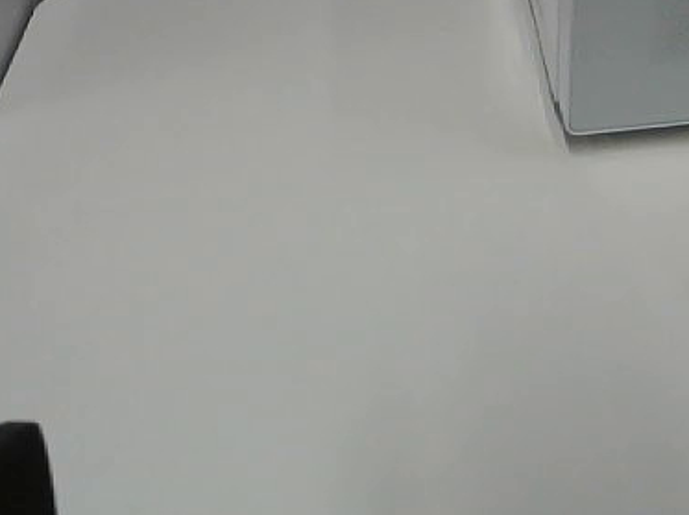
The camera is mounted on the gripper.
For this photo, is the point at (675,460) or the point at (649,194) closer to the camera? point at (675,460)
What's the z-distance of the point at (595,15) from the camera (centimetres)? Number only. 44.4
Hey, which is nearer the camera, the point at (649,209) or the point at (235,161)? point at (649,209)
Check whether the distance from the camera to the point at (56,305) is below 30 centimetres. No.
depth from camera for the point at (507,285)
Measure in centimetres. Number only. 45.8
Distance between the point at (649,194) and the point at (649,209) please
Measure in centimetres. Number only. 1.1
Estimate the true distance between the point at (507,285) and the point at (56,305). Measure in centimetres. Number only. 23.6
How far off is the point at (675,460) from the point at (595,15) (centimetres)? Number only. 21.7
